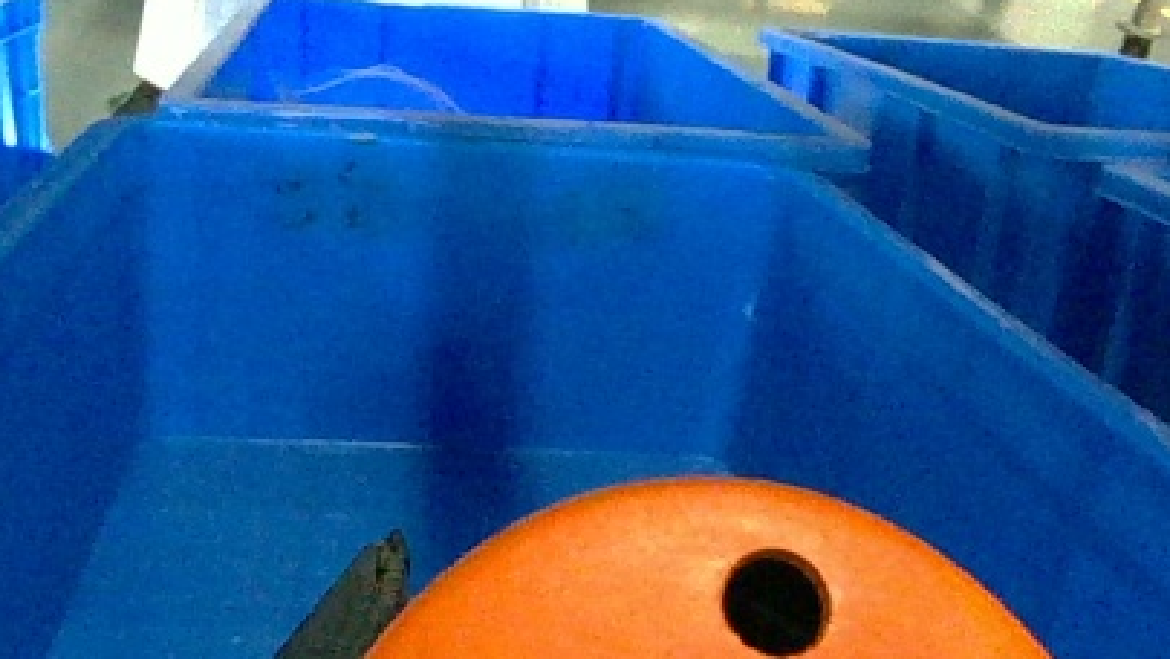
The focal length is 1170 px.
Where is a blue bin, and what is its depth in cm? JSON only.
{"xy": [611, 79], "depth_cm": 102.4}
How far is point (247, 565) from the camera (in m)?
0.476
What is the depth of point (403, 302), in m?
0.550
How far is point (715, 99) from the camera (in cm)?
80.3
